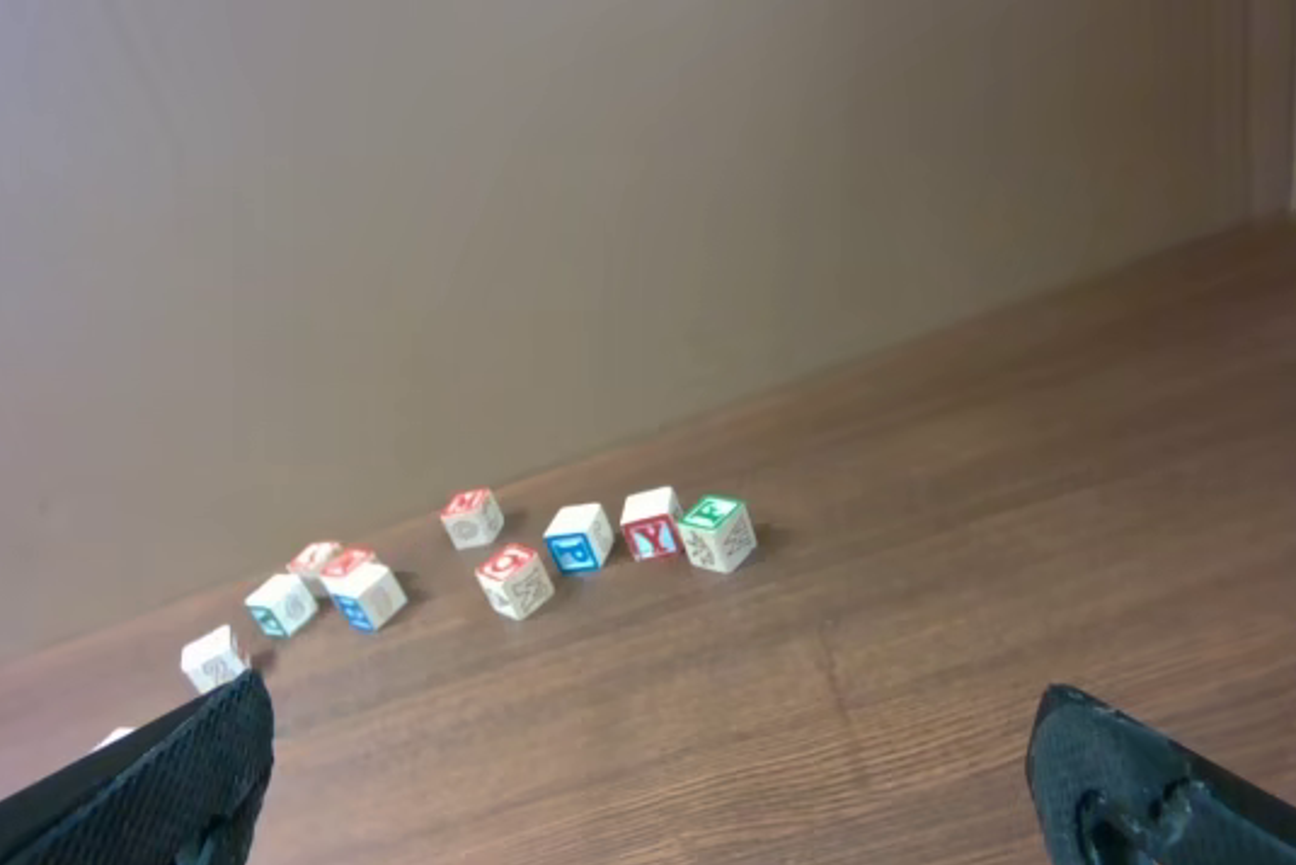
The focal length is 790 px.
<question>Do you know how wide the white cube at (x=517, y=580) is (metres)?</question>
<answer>0.038 metres</answer>
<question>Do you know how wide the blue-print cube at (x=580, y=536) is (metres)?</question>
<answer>0.040 metres</answer>
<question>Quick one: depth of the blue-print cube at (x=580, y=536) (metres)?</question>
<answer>0.474 metres</answer>
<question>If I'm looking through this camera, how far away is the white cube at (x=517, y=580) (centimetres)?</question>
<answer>45.8 centimetres</answer>
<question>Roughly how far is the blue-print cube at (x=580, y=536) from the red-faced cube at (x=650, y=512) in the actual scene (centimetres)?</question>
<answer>4.6 centimetres</answer>
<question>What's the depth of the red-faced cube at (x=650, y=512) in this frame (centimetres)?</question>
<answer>46.5 centimetres</answer>
